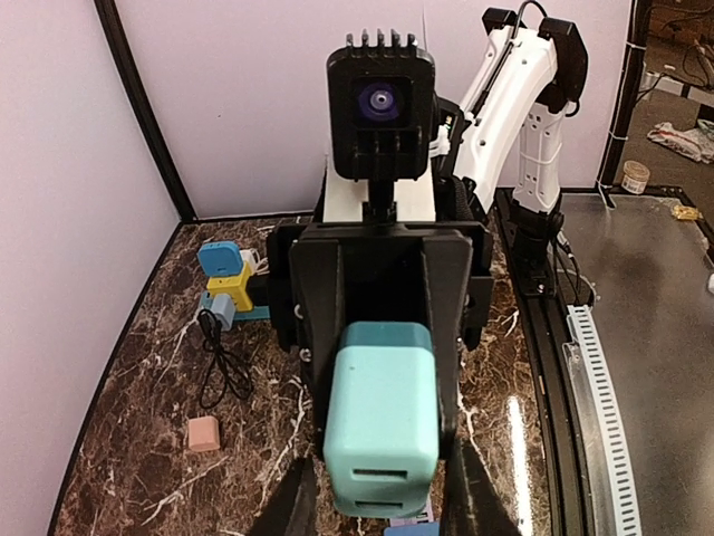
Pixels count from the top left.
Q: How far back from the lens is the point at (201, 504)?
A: Approximately 42.0 centimeters.
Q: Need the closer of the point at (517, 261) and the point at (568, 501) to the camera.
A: The point at (568, 501).
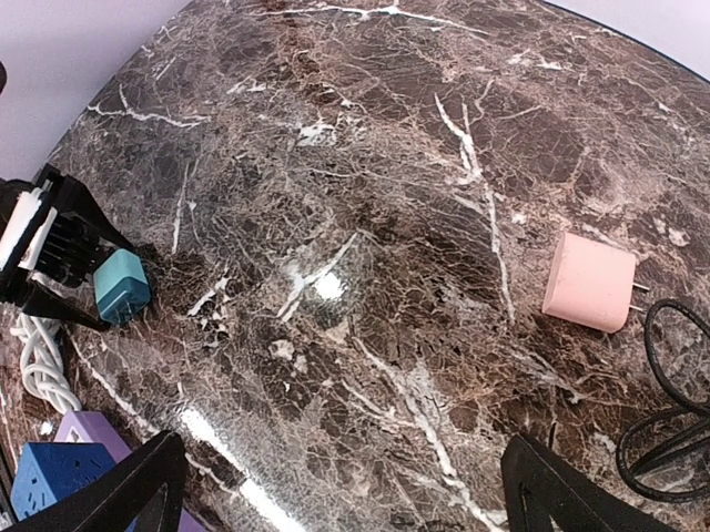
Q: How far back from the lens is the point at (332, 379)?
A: Approximately 20.9 centimeters.
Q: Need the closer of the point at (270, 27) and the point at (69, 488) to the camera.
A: The point at (69, 488).
